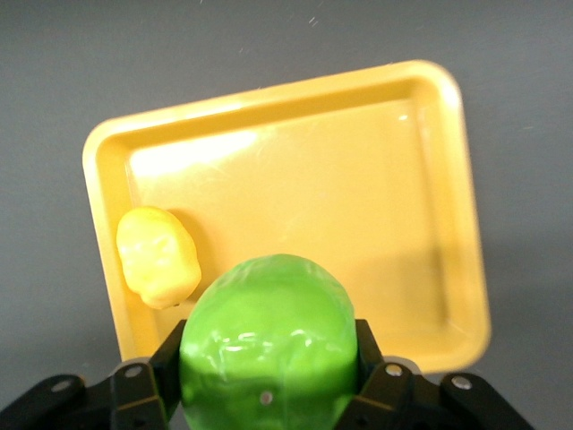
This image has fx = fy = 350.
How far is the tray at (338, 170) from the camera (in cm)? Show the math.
True span ≈ 32.3 cm
Edges: (102, 260), (474, 209)
Apparent span = √((474 - 102)² + (260 - 209)²) = 375 px
Distance = focal length × true span / apparent span = 350 × 32.3 / 375 = 30.1 cm
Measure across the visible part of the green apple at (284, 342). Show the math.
True span ≈ 6.5 cm
Edges: (181, 342), (356, 342)
Apparent span = 356 - 181 = 175 px
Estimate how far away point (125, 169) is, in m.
0.332
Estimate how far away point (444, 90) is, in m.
0.279
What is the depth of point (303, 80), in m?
0.314
